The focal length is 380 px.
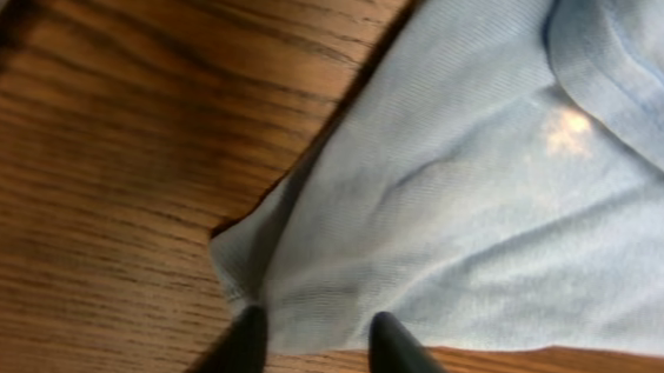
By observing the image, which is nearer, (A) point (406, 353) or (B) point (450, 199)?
(A) point (406, 353)

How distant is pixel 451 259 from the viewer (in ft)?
0.407

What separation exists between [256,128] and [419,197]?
0.171 ft

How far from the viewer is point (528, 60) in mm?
109

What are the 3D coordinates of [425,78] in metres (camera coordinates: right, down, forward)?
(0.026, -0.030, 0.107)

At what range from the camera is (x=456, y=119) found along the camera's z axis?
0.111 metres

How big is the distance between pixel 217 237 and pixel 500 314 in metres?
0.101

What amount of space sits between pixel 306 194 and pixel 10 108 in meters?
0.079

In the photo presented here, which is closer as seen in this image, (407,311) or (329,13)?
(329,13)

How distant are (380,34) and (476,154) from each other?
0.045 meters

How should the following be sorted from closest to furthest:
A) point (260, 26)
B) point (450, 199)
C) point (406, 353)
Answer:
1. point (406, 353)
2. point (260, 26)
3. point (450, 199)

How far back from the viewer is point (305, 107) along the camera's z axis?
104mm

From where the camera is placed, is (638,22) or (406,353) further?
(638,22)

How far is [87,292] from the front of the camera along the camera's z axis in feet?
0.363

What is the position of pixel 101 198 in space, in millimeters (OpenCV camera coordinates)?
(-63, 3, 103)

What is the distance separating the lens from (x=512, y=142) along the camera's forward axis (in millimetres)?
116

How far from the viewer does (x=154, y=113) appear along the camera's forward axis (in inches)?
3.89

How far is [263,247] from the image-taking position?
0.374ft

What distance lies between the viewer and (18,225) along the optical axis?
10.2 centimetres

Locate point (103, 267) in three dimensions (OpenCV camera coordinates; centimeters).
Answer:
(-6.7, 2.4, 10.9)

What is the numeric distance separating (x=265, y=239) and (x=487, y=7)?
0.089 m

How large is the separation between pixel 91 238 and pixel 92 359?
4.2 cm

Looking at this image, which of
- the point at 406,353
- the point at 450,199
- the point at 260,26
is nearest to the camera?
the point at 406,353
